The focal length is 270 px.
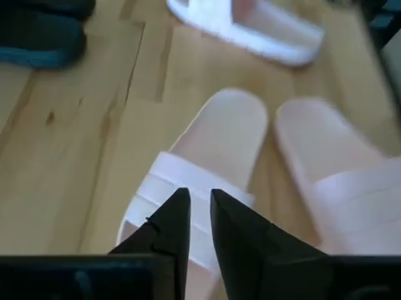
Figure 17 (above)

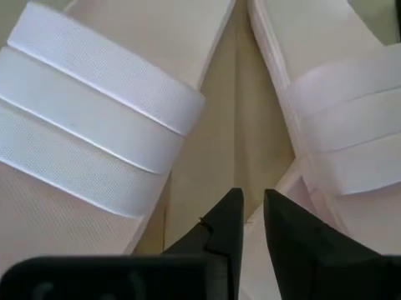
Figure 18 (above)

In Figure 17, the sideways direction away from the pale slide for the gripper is left.
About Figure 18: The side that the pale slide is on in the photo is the left.
